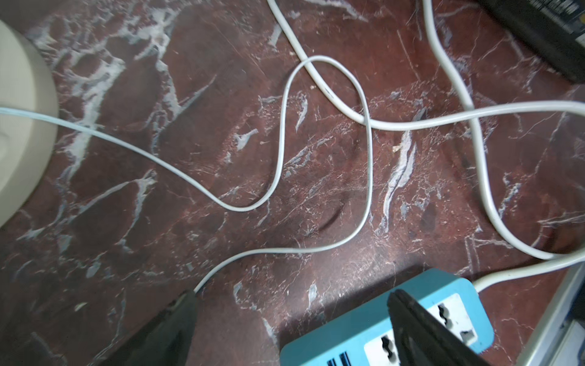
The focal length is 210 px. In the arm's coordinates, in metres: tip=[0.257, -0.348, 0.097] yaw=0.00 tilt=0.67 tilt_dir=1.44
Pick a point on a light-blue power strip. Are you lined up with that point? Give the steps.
Light-blue power strip: pixel (354, 339)
Going straight down, the gripper lands at: (282, 264)
Gap right in the image ≈ 0.051 m
Gap up in the image ≈ -0.045 m
Image right, in the arm's axes = (cos(yaw), sin(yaw)) = (cos(0.00), sin(0.00)) = (1.000, 0.000)
Image up, in the arm's axes = (-sin(yaw), cos(yaw)) = (0.000, 1.000)
Move = gap right × image right + gap up × image up = 0.051 × (1.000, 0.000) + (-0.045) × (0.000, 1.000) = (0.051, -0.045) m
Target = tip + move = (0.257, -0.348) + (0.051, -0.045) = (0.308, -0.393) m
Length of the move = √(0.051² + (-0.045)²) = 0.068 m
Lined up (within 0.02 m)? 0.068 ≥ 0.02, so no
